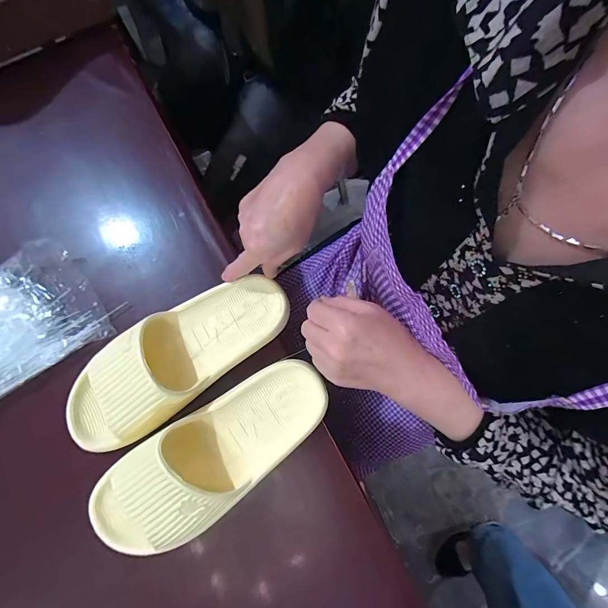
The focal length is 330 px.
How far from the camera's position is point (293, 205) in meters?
0.309

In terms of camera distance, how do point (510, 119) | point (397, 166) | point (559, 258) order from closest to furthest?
point (510, 119)
point (559, 258)
point (397, 166)

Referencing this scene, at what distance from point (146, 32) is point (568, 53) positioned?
1.147m

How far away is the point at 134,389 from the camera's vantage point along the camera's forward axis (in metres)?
0.331

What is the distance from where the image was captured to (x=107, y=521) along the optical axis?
0.340 metres

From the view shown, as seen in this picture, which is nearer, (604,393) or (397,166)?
(604,393)

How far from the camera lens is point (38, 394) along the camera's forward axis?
1.507 ft

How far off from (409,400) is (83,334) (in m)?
0.373

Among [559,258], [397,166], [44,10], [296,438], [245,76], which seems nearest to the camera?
[559,258]

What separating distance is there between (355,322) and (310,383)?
115mm

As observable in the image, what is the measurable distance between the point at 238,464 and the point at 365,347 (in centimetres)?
18.9

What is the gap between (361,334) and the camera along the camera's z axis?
0.284 metres

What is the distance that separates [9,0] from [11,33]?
0.042 metres

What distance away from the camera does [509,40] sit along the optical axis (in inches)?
5.22

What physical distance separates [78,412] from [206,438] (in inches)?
5.43

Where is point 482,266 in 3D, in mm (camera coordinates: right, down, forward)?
(114, -24, 207)

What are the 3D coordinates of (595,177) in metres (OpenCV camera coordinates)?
(0.131, -0.057, 0.144)

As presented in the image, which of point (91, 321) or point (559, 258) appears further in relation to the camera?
point (91, 321)

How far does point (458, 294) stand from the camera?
0.244 m

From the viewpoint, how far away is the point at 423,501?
42.21 inches

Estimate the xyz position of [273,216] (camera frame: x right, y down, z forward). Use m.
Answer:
(-0.028, -0.084, 0.312)

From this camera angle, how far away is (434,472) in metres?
1.101

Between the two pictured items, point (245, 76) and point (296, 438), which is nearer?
point (296, 438)
